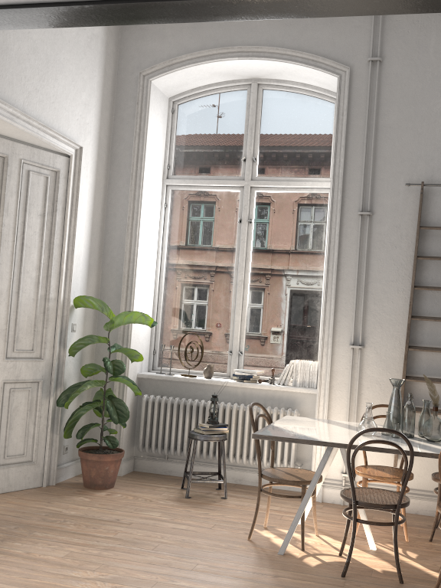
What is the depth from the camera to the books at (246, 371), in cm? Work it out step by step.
Edge pixels: (232, 370), (264, 373)
Real span parallel to the image plane ≈ 30.4 cm
Span in pixels = sqrt((264 - 232)^2 + (373 - 370)^2) = 32 px
Focal length ≈ 680 px
Depth = focal length * real span / span in pixels = 680 * 30.4 / 32 = 646.0 cm
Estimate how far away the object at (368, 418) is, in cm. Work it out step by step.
Edge pixels: (367, 402), (367, 429)
Real span parallel to the image plane ≈ 18.2 cm
Span in pixels = 429 - 402 = 27 px
Depth = focal length * real span / span in pixels = 680 * 18.2 / 27 = 458.4 cm
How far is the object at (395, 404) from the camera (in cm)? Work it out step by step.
Edge pixels: (398, 379), (392, 429)
Real span parallel to the image plane ≈ 35.9 cm
Span in pixels = sqrt((398 - 392)^2 + (429 - 379)^2) = 50 px
Depth = focal length * real span / span in pixels = 680 * 35.9 / 50 = 488.2 cm
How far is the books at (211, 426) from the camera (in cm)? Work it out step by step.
Edge pixels: (198, 425), (228, 425)
Real span parallel to the image plane ≈ 26.4 cm
Span in pixels = 228 - 198 = 30 px
Depth = focal length * real span / span in pixels = 680 * 26.4 / 30 = 598.4 cm
